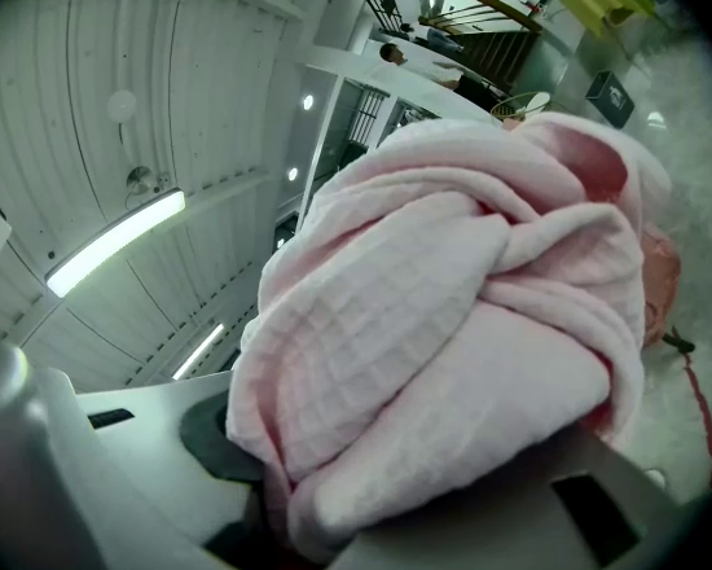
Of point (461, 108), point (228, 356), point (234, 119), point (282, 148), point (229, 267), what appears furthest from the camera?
point (228, 356)

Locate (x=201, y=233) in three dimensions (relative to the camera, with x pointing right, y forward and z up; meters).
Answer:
(-1.777, 1.797, 0.566)

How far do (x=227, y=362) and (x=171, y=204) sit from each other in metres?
3.74

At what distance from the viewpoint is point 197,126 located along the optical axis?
39.68 inches

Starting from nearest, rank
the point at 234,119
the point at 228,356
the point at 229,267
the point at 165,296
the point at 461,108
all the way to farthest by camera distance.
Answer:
the point at 461,108, the point at 234,119, the point at 165,296, the point at 229,267, the point at 228,356

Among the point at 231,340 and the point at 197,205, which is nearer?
the point at 197,205

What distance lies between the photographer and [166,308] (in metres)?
1.75

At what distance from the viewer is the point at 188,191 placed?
1331 millimetres

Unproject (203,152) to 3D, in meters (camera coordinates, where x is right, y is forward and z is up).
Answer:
(-1.394, 1.246, 1.219)

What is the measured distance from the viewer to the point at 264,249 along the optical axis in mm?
3279

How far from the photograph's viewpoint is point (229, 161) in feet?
5.30

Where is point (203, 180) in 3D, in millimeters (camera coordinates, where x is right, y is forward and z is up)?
(-1511, 1446, 1029)

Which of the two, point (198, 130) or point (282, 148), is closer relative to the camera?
point (198, 130)

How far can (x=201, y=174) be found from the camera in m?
1.37

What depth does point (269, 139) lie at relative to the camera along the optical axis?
1.86 metres

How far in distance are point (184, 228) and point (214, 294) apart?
57.41 inches

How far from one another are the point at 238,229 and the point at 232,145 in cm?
124.1

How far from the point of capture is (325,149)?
56.56 inches

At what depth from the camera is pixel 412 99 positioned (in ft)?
3.50

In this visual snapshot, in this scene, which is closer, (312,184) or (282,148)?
(312,184)

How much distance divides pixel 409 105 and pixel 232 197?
2.17m

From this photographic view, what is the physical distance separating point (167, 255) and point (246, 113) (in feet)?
5.64

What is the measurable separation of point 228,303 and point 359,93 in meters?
3.71
